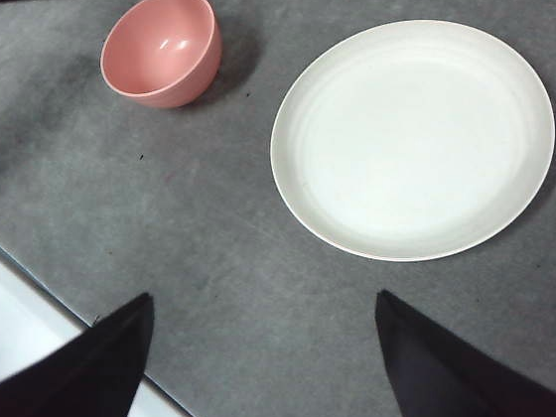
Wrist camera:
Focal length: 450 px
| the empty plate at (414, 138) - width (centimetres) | 20 |
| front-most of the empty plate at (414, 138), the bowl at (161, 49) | empty plate |
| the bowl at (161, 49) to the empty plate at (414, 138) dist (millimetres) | 278 |
